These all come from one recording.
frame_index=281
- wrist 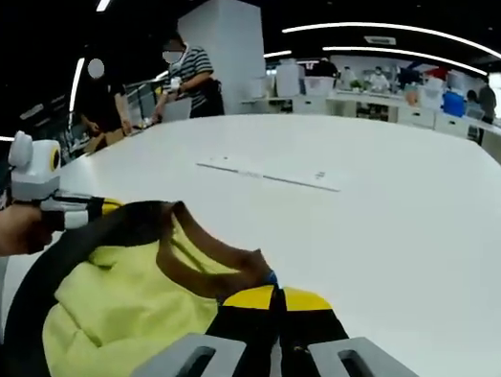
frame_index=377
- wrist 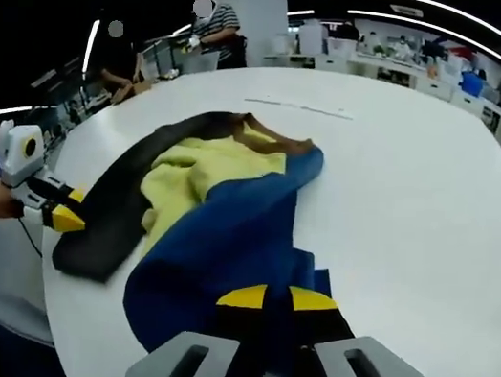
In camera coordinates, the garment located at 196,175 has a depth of 0.167m.
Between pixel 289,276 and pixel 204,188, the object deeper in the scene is pixel 204,188.
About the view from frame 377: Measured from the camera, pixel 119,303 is 0.133m away.
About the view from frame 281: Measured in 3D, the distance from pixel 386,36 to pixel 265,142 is 5.375m.
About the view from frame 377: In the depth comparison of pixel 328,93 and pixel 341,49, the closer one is pixel 328,93.
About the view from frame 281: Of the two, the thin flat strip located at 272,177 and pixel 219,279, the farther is the thin flat strip located at 272,177.
